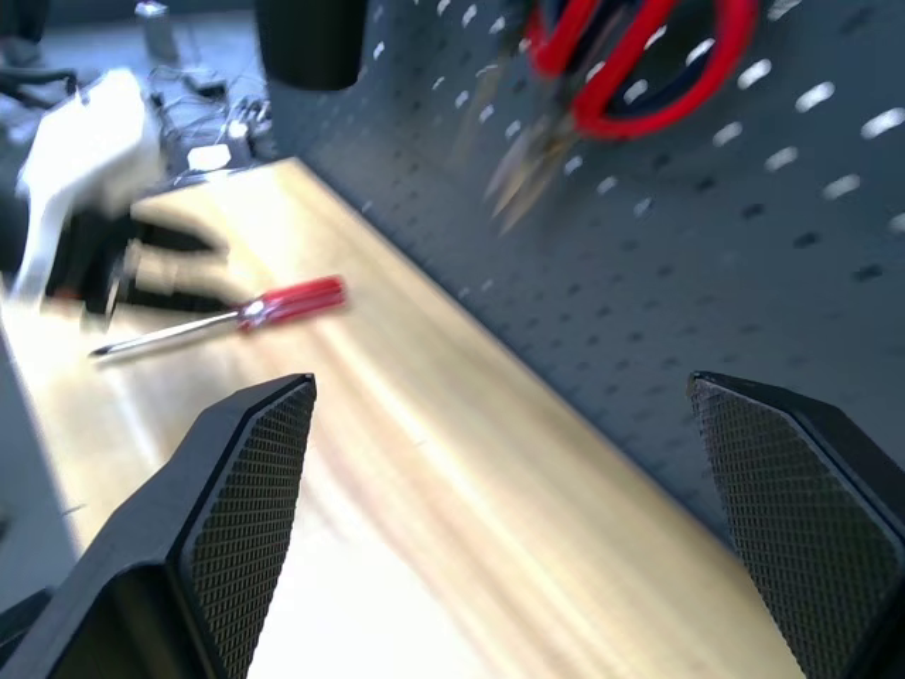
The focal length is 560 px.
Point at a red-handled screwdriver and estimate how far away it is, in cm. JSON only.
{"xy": [293, 303], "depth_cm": 46.2}
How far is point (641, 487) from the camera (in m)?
0.376
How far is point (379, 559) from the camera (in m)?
0.330
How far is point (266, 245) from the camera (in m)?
0.532
